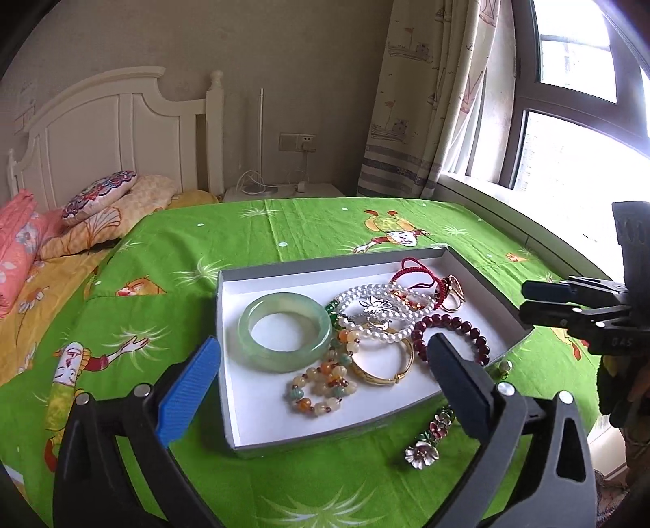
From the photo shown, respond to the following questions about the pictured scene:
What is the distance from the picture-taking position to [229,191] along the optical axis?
104.0cm

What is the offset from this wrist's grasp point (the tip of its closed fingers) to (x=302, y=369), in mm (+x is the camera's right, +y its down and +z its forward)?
(-17, 43, 50)

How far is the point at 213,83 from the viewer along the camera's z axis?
0.76 meters

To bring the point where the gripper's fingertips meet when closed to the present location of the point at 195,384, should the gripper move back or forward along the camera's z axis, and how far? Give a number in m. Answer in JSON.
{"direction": "back", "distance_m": 0.051}

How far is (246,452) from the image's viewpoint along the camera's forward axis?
0.11 meters

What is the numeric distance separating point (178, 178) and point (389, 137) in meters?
0.92

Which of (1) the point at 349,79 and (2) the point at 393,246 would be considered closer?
(2) the point at 393,246

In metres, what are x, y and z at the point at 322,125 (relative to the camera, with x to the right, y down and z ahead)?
(-0.006, -0.666, 1.044)

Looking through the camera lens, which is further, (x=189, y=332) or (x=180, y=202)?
(x=180, y=202)

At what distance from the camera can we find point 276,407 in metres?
0.15

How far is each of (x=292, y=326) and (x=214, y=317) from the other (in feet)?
0.25

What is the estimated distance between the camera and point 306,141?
3.501ft

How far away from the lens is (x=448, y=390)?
3.22 inches

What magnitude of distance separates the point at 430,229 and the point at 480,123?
2.125 ft

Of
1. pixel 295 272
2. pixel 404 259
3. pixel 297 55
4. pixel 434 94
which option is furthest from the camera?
pixel 297 55

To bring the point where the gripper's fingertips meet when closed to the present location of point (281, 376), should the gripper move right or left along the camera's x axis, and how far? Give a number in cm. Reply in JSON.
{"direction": "left", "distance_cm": 3.2}

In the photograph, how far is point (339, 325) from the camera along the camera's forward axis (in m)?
0.21

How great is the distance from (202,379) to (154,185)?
1.05 meters

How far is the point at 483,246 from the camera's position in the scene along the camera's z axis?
0.41 m

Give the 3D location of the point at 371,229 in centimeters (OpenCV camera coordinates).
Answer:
(8.1, -6.4, 41.3)

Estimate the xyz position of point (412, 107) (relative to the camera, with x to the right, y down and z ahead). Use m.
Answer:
(0.331, -0.602, 0.758)

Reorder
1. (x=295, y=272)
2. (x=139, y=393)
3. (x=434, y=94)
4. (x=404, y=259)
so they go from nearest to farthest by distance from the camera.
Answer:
1. (x=139, y=393)
2. (x=295, y=272)
3. (x=404, y=259)
4. (x=434, y=94)

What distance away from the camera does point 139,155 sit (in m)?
0.82

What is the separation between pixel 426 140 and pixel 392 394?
793 mm

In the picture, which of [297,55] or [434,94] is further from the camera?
[297,55]

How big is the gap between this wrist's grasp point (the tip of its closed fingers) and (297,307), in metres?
0.10

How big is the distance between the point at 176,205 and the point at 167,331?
32.57 inches
